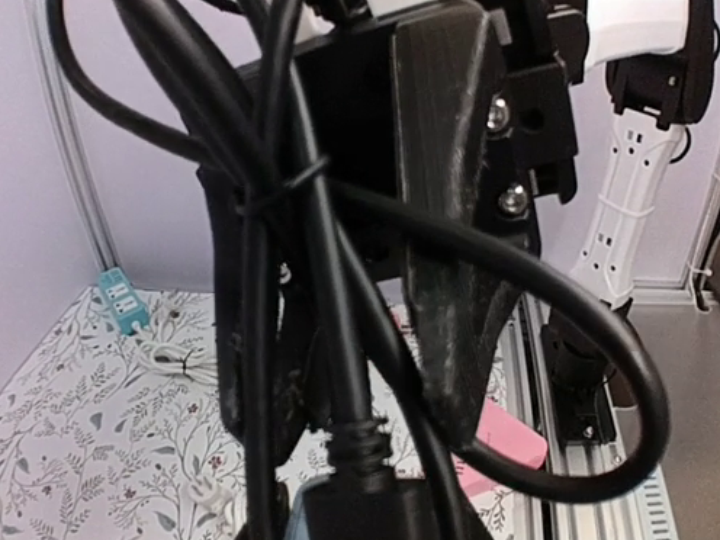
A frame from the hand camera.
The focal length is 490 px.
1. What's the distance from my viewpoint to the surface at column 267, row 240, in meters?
Looks like 0.073 meters.
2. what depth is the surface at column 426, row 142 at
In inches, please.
I'd estimate 3.0 inches.
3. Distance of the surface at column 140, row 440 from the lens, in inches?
Around 21.0 inches.
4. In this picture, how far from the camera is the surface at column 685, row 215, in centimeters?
About 63.5 centimeters.
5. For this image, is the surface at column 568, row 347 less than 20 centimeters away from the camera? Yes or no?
No
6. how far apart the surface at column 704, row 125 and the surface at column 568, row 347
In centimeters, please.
Roughly 37.8 centimeters.
